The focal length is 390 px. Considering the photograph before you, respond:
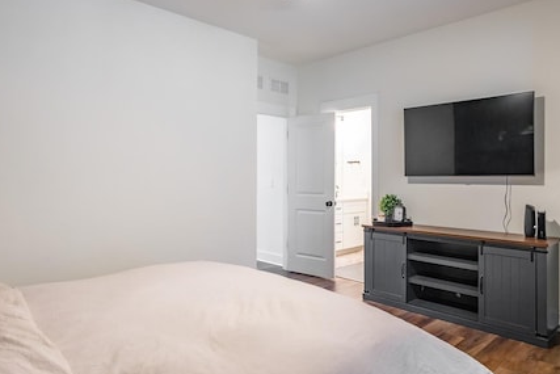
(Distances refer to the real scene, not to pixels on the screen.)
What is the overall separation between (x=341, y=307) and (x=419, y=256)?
2172 mm

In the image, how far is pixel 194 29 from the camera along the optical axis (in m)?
3.71

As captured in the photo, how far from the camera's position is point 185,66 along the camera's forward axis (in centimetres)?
366

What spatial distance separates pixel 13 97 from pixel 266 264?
11.8ft

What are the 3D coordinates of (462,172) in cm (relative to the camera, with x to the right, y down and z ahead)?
(167, -13, 341)

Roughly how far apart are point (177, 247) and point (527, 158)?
306cm

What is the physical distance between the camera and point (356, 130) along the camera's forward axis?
21.4 ft

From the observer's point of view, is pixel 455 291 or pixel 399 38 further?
pixel 399 38

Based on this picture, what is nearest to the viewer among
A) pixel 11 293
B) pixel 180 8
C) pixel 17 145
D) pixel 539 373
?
pixel 11 293

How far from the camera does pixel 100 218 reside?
319 cm

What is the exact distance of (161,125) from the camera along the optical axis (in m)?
3.50

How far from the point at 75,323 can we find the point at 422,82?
352cm

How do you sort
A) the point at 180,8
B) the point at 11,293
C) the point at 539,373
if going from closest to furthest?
the point at 11,293 < the point at 539,373 < the point at 180,8

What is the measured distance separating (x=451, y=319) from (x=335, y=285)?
1.49m

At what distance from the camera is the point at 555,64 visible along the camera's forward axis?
9.61 feet

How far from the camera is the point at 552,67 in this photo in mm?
2946

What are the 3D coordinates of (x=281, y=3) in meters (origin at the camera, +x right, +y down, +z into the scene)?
(0.02, -1.53, 3.25)

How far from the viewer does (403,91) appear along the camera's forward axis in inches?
157

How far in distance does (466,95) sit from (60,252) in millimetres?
3579

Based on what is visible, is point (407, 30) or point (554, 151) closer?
point (554, 151)

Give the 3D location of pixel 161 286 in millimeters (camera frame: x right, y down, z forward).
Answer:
(-544, 467, 1929)

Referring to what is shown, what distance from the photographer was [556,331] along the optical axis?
284cm

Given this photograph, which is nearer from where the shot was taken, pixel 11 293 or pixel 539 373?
pixel 11 293
